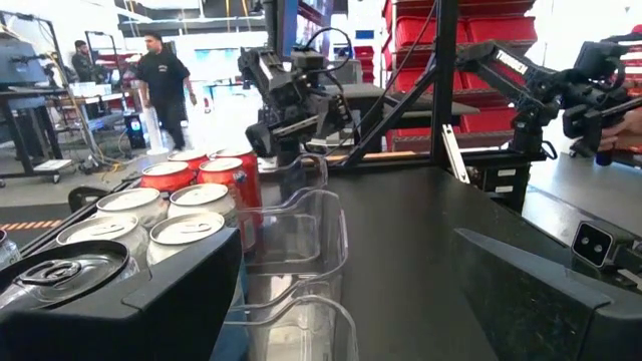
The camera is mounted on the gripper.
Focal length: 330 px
Looking at the image, is the red can at pixel (244, 154) situated on the gripper's left or right?
1. right
2. left
Answer: 2
how far ahead of the gripper tips is the red can at pixel (244, 154) along its axis
1. 359 mm
2. 89 mm
3. 721 mm
4. 178 mm
Answer: 1
